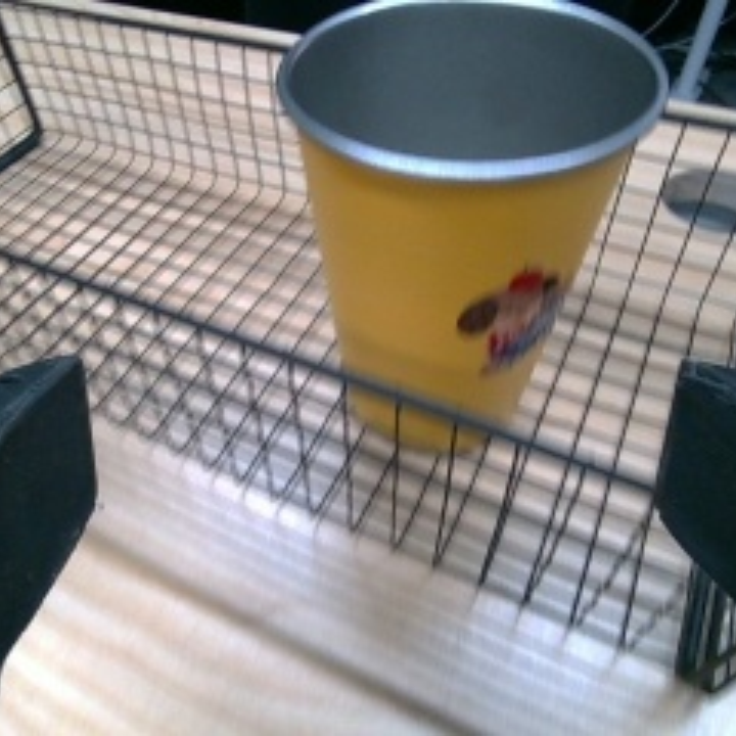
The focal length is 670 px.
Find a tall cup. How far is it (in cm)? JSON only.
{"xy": [473, 105], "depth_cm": 19.2}
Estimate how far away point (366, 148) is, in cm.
12.8
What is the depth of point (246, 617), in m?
0.188
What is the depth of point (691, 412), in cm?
8.2
